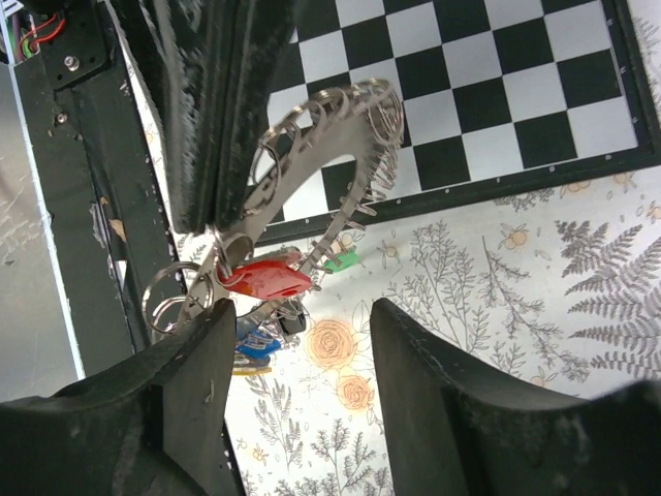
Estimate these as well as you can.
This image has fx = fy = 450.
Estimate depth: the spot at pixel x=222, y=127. approx. 9.8 centimetres
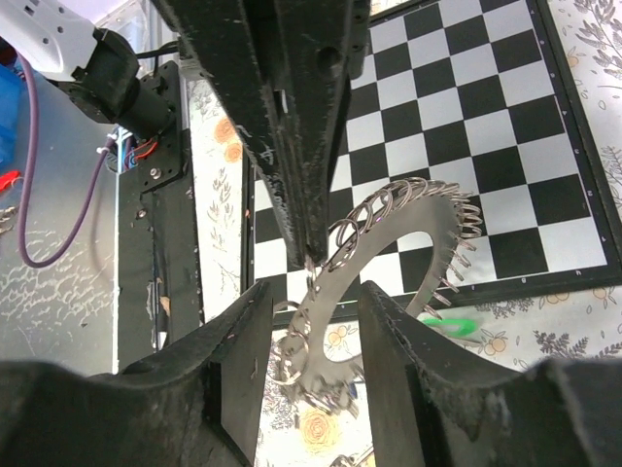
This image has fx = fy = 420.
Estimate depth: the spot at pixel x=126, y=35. approx. 69.5 centimetres
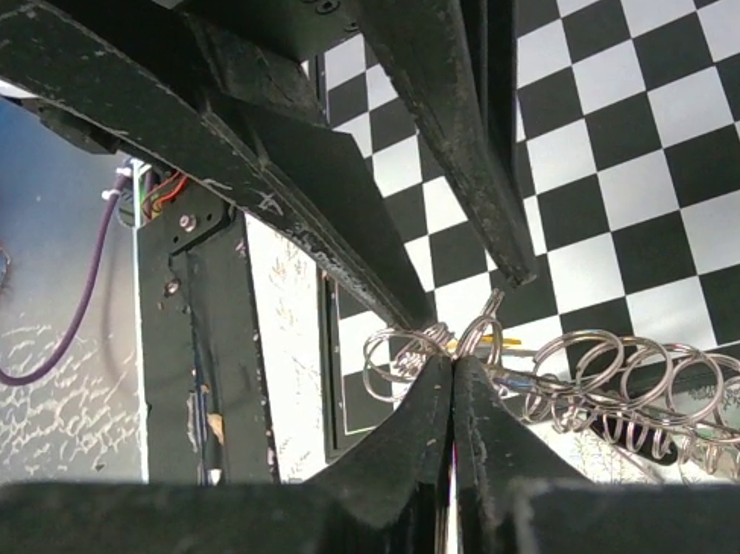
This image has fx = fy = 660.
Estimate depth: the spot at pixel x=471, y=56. approx. 13.8 centimetres
